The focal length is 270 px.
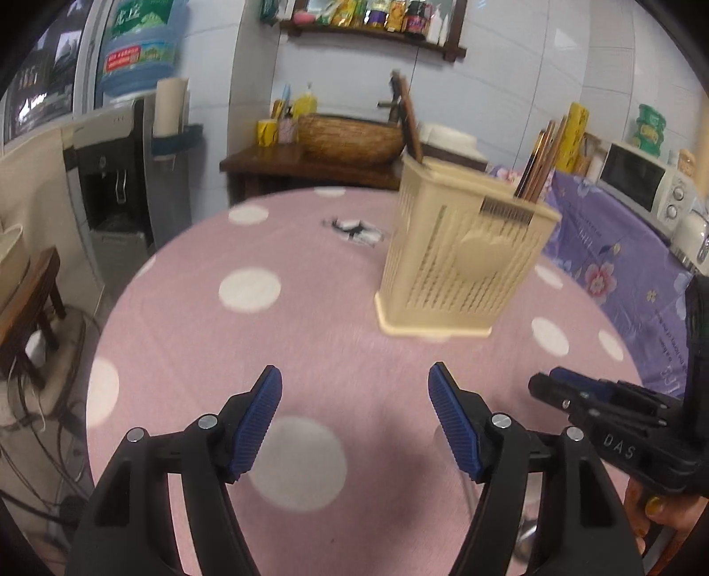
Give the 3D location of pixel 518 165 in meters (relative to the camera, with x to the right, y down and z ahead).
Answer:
(0.819, -0.660, 1.066)

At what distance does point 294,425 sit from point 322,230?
0.975 feet

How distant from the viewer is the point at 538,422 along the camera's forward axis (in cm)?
19.7

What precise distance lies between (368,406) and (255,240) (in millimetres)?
270

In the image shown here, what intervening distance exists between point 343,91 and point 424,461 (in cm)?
124.9

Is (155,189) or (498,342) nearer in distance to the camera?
(498,342)

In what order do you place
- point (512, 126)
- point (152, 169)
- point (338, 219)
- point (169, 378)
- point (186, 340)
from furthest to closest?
point (512, 126) → point (152, 169) → point (338, 219) → point (186, 340) → point (169, 378)

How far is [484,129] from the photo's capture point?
97.8 centimetres

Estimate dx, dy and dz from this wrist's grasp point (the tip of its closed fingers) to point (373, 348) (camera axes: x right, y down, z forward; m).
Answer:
(0.017, 0.012, 0.116)

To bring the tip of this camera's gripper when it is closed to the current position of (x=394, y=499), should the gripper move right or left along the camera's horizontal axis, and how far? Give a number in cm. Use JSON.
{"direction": "right", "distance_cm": 2.7}

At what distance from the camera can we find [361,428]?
0.605 feet

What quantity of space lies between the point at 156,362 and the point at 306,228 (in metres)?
0.285

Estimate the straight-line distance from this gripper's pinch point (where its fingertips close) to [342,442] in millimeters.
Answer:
81

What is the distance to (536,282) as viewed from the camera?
1.325ft

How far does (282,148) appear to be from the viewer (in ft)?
2.879

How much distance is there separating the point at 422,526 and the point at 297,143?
116.8cm

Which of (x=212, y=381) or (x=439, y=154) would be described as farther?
(x=439, y=154)

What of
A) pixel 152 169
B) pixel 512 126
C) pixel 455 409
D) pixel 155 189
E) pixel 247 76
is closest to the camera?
pixel 455 409

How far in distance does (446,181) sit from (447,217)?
0.028 metres

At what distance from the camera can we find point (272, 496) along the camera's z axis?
134 mm

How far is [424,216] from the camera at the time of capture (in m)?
0.182

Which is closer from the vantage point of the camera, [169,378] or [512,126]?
[169,378]

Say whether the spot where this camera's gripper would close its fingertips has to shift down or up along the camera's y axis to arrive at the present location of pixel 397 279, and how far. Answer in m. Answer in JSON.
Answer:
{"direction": "up", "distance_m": 0.050}

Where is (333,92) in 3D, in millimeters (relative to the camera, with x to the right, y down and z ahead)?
(-95, -875, 918)

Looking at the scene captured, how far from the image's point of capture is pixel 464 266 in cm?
21.3

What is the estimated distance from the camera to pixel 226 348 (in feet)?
0.713

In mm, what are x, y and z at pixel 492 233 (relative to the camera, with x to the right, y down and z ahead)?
(108, -50, 191)
